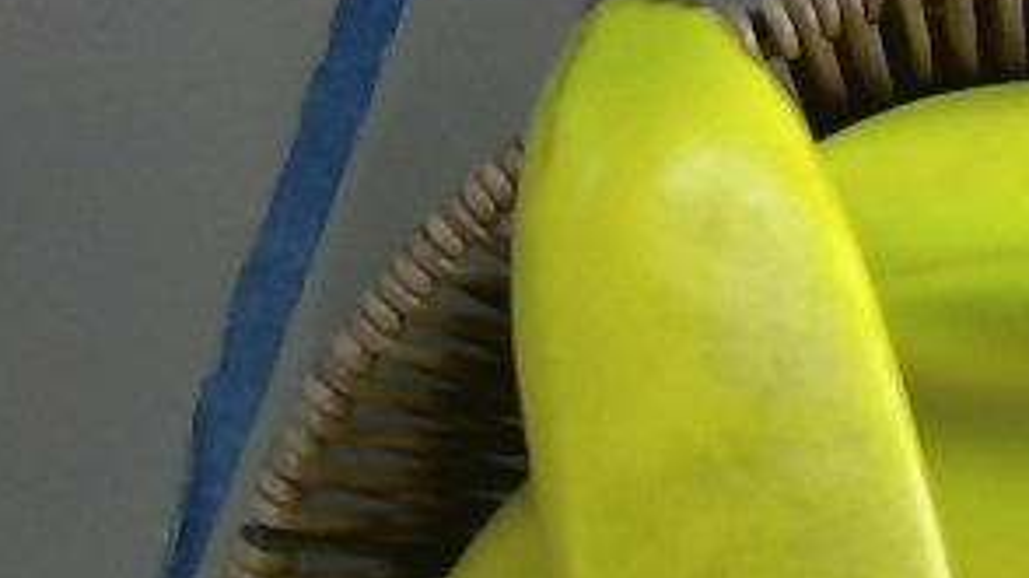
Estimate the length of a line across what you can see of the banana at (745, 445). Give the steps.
True size ≈ 3.6 cm
Endpoints: (534, 467), (910, 429)
Size in pixels = √((910 - 534)² + (467 - 429)²) = 378 px
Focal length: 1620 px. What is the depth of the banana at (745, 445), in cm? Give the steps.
Depth = focal length × true size / size in pixels = 1620 × 3.6 / 378 = 15.4 cm
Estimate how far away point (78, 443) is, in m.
0.257
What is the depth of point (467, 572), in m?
0.206
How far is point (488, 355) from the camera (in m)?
0.220
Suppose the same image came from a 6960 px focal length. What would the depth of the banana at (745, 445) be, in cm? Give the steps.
Depth = focal length × true size / size in pixels = 6960 × 3.6 / 378 = 66.3 cm
